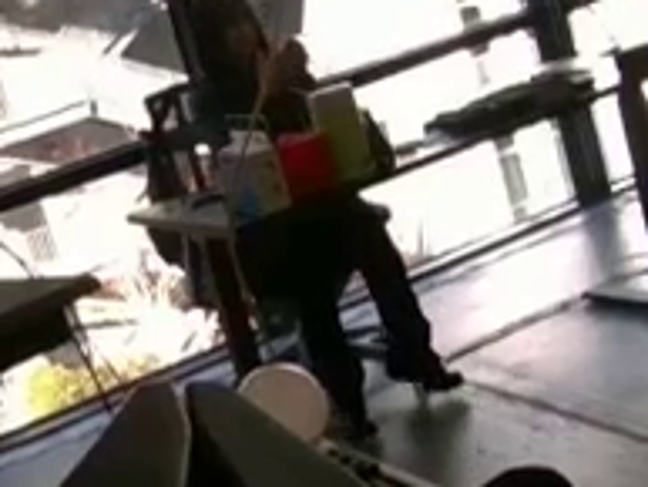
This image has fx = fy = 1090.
**The spot at pixel (444, 461) and the spot at pixel (193, 122): which one is nearer to the camera?**
Pretty sure it's the spot at pixel (444, 461).

**Estimate depth: the spot at pixel (414, 431).**
It's about 3.21 m away.

**Is the spot at pixel (216, 122) nearer the camera than the spot at pixel (162, 438) is? Reply YES or NO.**
NO

**What is the depth value of the spot at pixel (394, 337)?**
I'd say 3.42 m.

**How far from the spot at pixel (444, 461) is the spot at pixel (394, 337)?**
roughly 0.55 m

